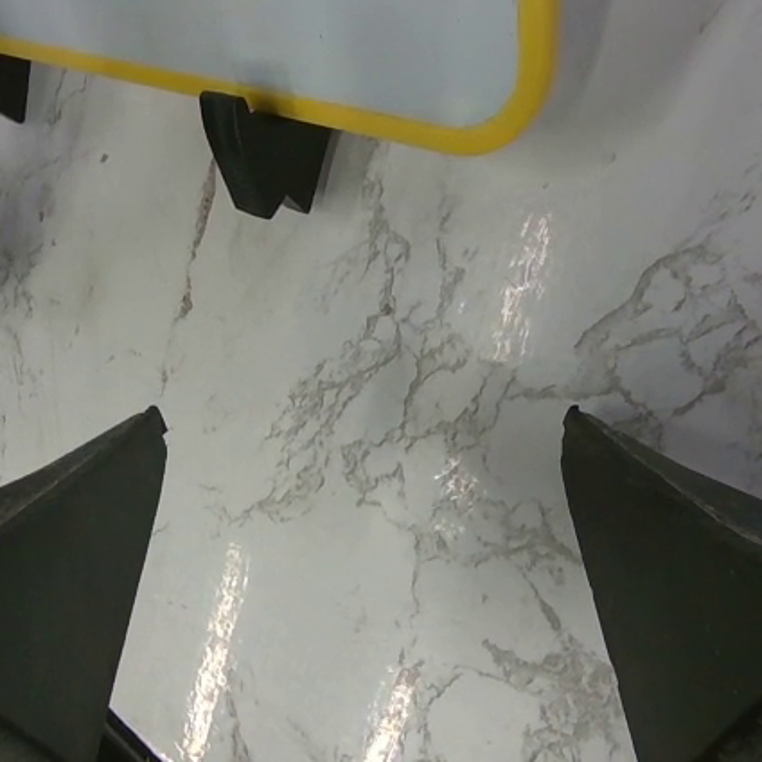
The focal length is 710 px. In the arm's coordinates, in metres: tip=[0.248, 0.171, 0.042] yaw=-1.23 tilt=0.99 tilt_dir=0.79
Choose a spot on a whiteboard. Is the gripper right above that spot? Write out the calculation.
Whiteboard: at (383, 17)
Where the gripper would land: (434, 413)
Offset right in the image ≈ 0.013 m (as if seen from straight overhead; perspective puts the point's pixel left of the landing spot)
Offset up in the image ≈ 0.080 m
Image right, in the arm's axes = (cos(yaw), sin(yaw)) = (cos(-1.23), sin(-1.23)) = (0.334, -0.942)
Image up, in the arm's axes = (-sin(yaw), cos(yaw)) = (0.942, 0.334)
Move = offset right · image right + offset up · image up = 0.013 · (0.334, -0.942) + 0.080 · (0.942, 0.334) = (0.080, 0.014) m
New position = tip + move = (0.248, 0.171) + (0.080, 0.014) = (0.328, 0.185) m
Length of the move = √(0.080² + 0.014²) = 0.081 m
Lined up (within 0.02 m)? 0.081 ≥ 0.02, so no
